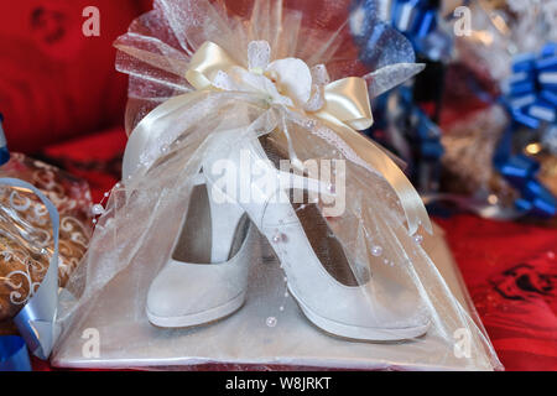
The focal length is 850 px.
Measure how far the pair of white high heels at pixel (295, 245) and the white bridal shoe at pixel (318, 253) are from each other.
0.020 m
